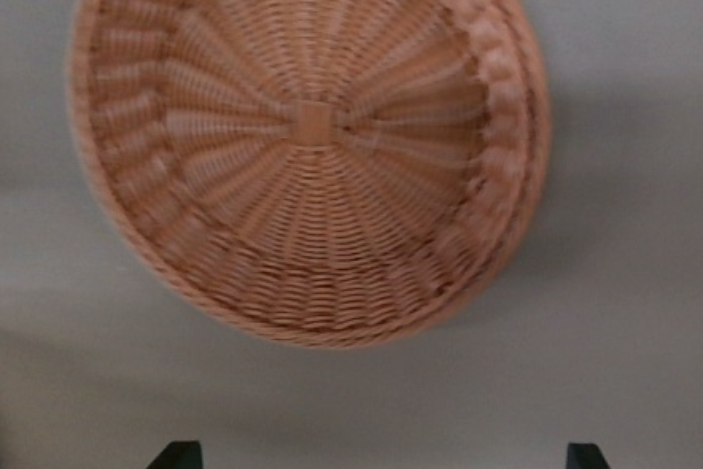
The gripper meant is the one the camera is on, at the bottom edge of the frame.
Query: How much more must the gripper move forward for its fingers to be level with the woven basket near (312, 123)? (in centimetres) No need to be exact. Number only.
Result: 27
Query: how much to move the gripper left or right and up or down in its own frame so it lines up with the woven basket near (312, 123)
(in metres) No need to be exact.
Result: 0.07 to the left, 0.10 up
